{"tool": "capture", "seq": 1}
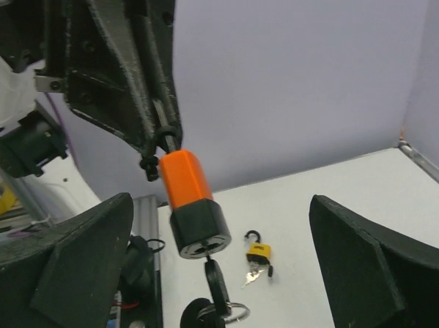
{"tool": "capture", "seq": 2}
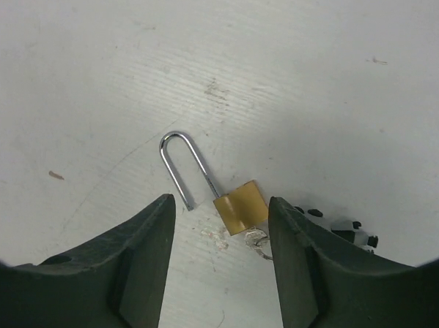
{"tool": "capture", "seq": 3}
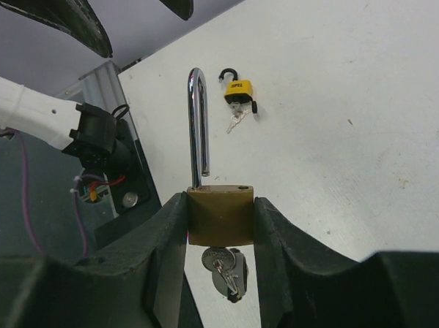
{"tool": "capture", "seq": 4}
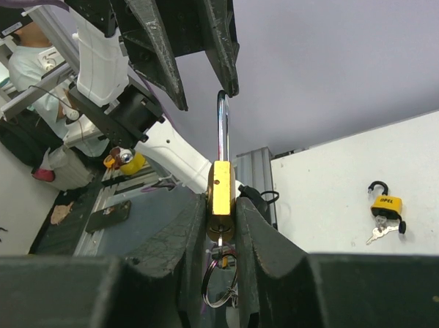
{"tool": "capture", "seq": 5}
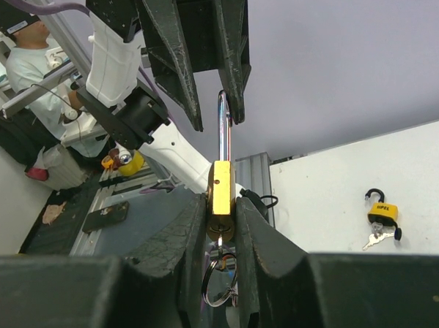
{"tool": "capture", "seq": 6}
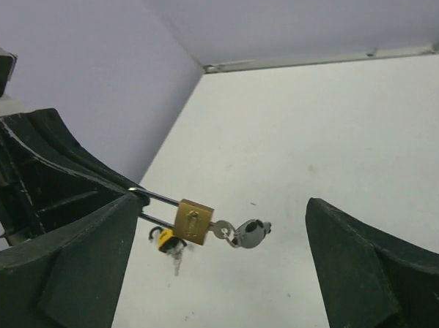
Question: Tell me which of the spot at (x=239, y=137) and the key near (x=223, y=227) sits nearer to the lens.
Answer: the key near (x=223, y=227)

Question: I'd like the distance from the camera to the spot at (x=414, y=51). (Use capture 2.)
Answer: 7.5 inches

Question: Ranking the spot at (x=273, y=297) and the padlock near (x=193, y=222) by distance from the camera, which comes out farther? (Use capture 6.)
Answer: the spot at (x=273, y=297)

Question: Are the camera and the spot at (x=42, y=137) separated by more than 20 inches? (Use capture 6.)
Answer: no

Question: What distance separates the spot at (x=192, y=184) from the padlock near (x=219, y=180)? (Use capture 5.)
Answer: 17.5 inches

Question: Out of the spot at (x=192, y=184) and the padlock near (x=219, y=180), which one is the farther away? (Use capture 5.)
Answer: the spot at (x=192, y=184)

